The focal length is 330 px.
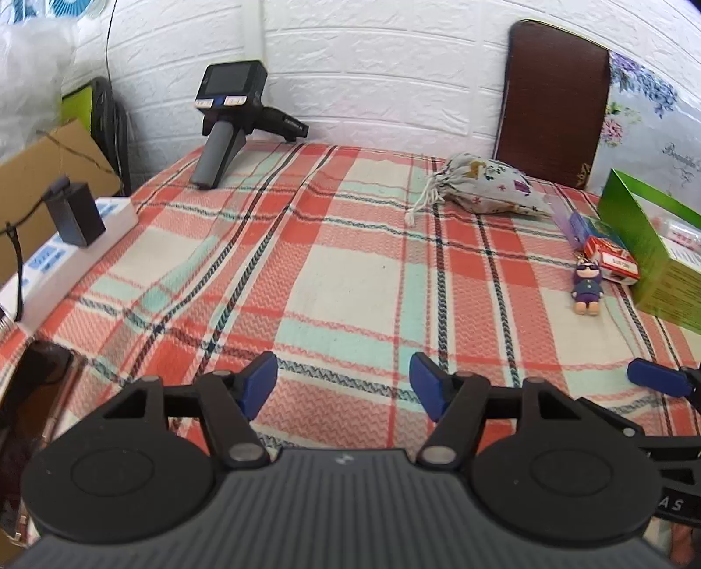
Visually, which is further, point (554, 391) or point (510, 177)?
point (510, 177)

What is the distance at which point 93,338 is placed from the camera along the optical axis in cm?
19.2

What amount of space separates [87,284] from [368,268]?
259 mm

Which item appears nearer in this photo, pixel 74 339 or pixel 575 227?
pixel 74 339

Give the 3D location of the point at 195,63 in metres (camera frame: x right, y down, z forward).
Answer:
(-0.251, -0.375, 0.427)

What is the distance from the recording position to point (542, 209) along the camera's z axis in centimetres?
30.4

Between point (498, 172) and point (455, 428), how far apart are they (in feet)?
0.995

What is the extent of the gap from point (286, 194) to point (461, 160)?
0.189 m

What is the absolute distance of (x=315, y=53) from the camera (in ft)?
1.320

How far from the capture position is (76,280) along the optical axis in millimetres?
237

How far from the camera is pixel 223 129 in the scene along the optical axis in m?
0.366

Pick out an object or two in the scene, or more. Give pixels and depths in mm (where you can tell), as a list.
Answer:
- screen (228, 78): 344 mm
- plaid cloth (333, 271): 254 mm
- red card pack (613, 259): 234 mm
- open green box (653, 262)
- purple toy figure keychain (588, 288): 222 mm
- black plug (74, 236): 227 mm

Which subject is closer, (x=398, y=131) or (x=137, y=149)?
(x=398, y=131)

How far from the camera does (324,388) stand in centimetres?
18.3

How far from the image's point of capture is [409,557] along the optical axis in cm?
3.5

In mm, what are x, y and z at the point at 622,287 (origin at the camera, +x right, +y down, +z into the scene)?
(284, 5, 240)

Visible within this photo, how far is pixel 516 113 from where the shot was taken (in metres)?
0.386

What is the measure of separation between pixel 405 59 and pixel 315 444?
1.572ft
